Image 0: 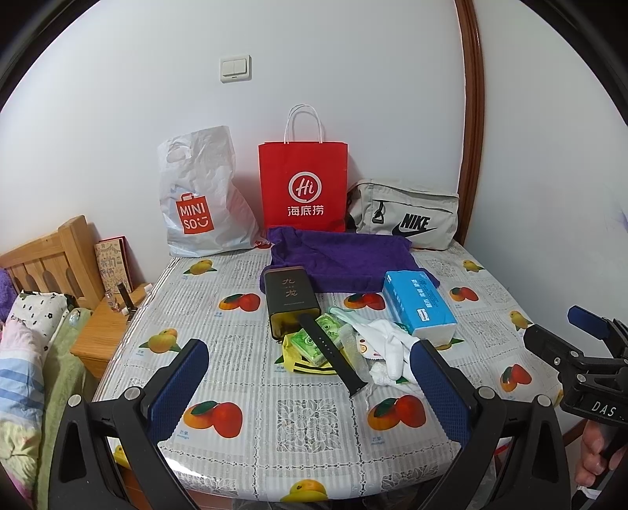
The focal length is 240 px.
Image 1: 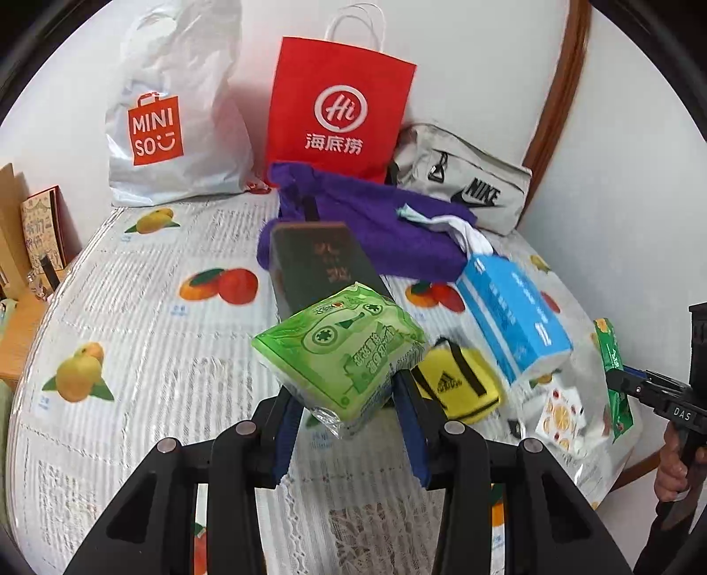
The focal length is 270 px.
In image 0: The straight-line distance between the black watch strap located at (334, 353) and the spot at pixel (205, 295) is 30.6 cm.
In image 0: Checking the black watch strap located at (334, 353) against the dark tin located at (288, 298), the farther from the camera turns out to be the dark tin.
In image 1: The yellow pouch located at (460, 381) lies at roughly 21.3 cm from the camera.
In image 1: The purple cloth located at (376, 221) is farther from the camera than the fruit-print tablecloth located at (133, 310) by 19.5 cm.
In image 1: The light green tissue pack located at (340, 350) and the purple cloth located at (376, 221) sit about 33.0 cm from each other.
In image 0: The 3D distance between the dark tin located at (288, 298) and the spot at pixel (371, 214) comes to 39.2 cm.
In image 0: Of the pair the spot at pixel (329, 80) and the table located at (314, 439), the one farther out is the spot at pixel (329, 80).
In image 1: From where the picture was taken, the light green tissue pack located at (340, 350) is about 10.5 cm away.
